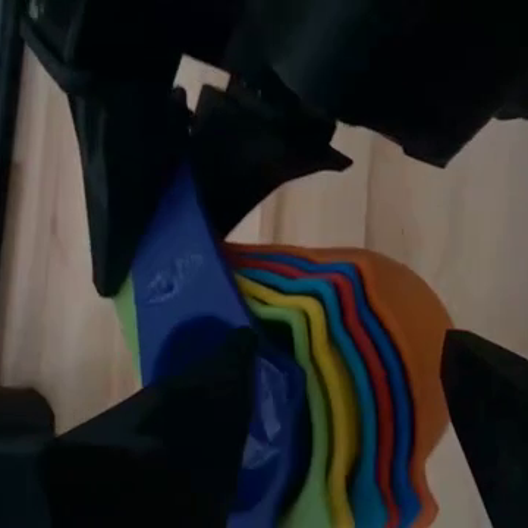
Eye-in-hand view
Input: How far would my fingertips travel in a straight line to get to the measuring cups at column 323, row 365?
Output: 1.1cm
